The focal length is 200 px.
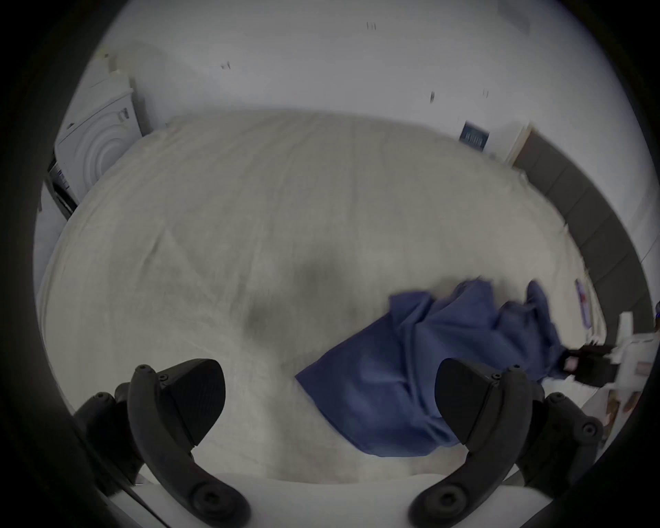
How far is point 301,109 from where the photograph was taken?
2.041ft

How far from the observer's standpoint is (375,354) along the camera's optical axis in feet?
0.567

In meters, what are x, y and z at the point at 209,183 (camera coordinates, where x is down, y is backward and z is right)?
(-0.154, -0.304, -0.230)

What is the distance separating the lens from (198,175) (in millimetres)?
317

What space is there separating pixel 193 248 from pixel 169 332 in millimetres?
119

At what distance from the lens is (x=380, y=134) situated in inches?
20.06

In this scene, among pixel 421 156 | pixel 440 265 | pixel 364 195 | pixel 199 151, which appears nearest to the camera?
pixel 440 265

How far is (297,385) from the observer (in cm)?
16.3

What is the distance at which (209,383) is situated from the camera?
0.208 ft

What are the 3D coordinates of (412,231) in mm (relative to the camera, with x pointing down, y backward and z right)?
(-51, -282, 127)

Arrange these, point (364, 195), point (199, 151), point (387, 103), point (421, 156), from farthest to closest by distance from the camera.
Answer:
point (387, 103) > point (421, 156) > point (199, 151) > point (364, 195)

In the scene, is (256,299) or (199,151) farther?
(199,151)

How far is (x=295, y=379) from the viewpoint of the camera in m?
0.166

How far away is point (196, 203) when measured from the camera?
27.4cm

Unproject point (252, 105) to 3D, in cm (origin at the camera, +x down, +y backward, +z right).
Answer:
(-78.0, -69.6, -38.5)

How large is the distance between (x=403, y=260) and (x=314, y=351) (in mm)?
164

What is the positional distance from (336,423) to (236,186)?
37.0 centimetres

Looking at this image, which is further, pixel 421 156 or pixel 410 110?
pixel 410 110

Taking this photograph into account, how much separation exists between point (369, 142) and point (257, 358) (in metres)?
0.535

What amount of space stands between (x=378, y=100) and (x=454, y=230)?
0.785 meters

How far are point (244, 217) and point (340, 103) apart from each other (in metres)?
0.823

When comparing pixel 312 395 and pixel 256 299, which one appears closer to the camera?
pixel 312 395

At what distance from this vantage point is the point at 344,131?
483 millimetres
